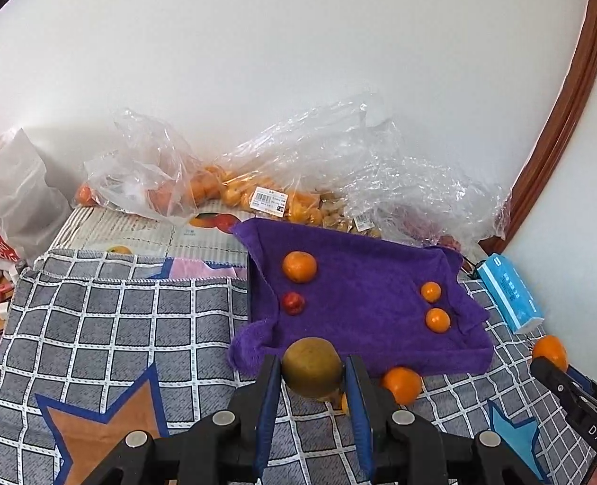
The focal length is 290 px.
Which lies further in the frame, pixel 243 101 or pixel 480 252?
pixel 480 252

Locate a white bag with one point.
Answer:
(9,201)

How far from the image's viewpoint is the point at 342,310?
342 millimetres

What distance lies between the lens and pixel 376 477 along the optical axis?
2.04 inches

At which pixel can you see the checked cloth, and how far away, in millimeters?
(103,319), 243 millimeters

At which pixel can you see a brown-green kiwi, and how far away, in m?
(312, 372), 0.106 m

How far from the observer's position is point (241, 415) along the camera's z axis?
0.230 feet

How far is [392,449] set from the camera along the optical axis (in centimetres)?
5.7

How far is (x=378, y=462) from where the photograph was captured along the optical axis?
0.053 meters

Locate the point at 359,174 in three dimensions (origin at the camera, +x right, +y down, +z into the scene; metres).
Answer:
(0.102, -0.118, 0.480)

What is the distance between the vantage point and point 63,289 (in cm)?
24.4

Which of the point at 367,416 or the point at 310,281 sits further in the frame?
the point at 310,281

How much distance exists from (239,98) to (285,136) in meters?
0.113

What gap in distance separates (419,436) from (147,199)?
15.48 inches

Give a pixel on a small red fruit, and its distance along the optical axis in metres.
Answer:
(293, 303), 0.308 metres

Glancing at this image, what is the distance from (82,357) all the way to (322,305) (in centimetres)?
27.5

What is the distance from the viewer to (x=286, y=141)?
1.433ft

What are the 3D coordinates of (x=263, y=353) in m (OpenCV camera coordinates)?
(-0.030, 0.093, 0.231)

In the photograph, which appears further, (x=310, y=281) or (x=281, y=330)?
(x=310, y=281)

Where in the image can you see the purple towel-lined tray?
[364, 334]

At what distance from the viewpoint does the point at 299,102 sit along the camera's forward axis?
0.464 m

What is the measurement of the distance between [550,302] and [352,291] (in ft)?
1.888
